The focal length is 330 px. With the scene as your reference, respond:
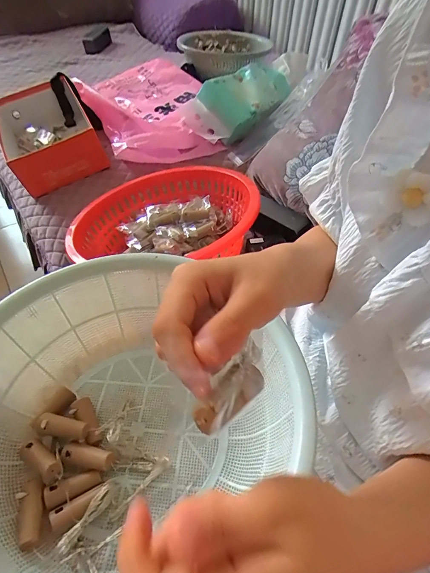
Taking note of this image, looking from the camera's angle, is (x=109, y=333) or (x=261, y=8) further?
(x=261, y=8)

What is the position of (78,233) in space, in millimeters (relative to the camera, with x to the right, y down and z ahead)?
(-249, -97, 608)

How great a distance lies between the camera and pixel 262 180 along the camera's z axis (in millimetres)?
681

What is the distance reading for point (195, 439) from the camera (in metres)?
0.359

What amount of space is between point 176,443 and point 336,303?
22.2cm

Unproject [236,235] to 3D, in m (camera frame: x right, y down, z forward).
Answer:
(0.031, -0.073, 0.474)

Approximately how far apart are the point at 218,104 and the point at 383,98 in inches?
24.07

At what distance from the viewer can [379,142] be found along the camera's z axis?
8.74 inches

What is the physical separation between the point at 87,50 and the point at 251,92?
0.682m

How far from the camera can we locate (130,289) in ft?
1.341

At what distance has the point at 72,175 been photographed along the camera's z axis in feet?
2.478

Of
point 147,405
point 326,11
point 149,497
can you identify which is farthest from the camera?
point 326,11

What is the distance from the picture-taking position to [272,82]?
0.850 m

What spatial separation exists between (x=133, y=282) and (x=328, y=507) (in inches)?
12.26

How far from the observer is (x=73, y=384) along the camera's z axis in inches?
15.77

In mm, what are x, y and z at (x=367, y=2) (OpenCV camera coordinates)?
(417, -774, 906)

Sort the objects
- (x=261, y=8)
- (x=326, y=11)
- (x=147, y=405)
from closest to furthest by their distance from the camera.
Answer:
(x=147, y=405) < (x=326, y=11) < (x=261, y=8)

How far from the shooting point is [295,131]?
0.668 metres

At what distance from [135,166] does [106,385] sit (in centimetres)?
55.4

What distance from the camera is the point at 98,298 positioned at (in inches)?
15.81

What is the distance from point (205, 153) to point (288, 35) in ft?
2.268

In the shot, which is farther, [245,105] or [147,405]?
[245,105]

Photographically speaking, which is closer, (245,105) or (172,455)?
(172,455)
